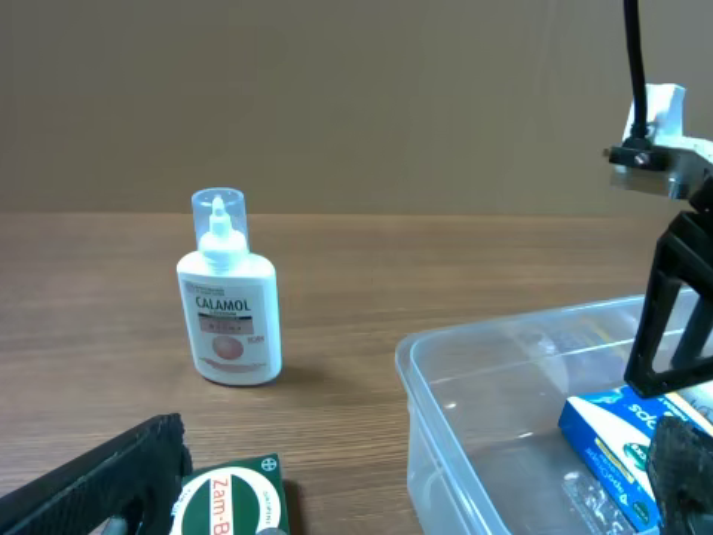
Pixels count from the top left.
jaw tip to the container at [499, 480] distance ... 9in.
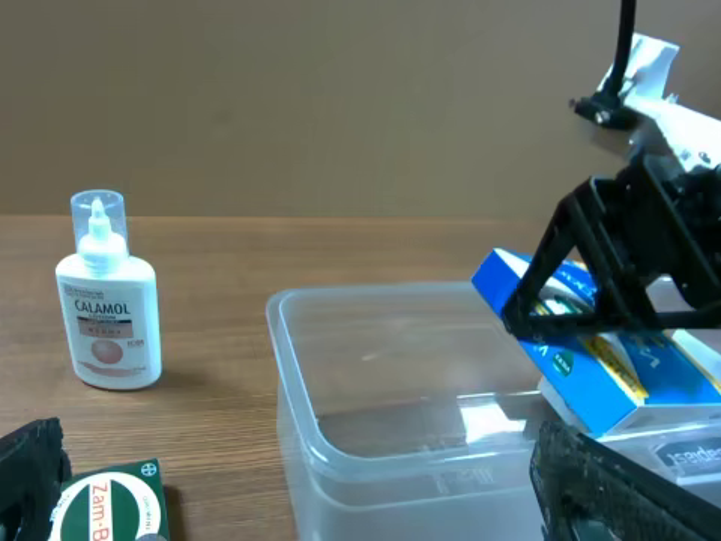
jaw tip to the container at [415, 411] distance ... 11in.
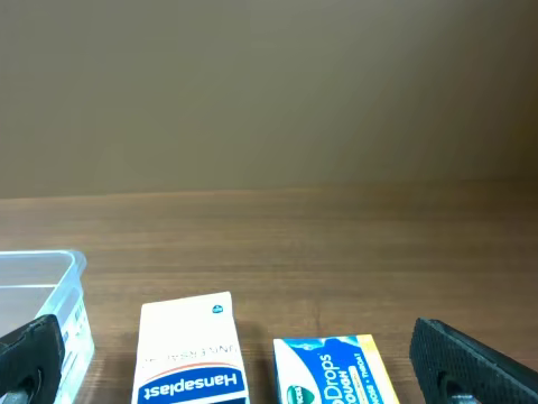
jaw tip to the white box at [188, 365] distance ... 8in.
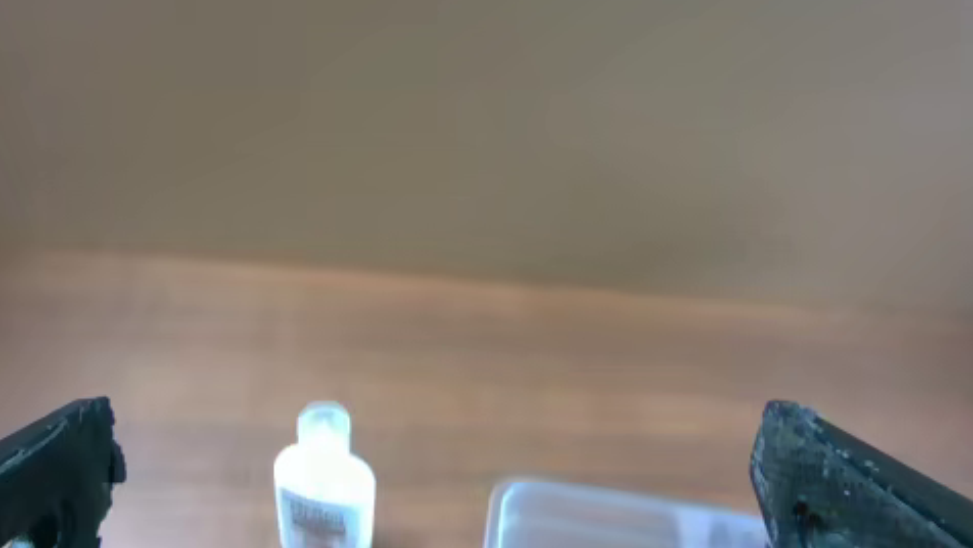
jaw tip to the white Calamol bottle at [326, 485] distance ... 13in.
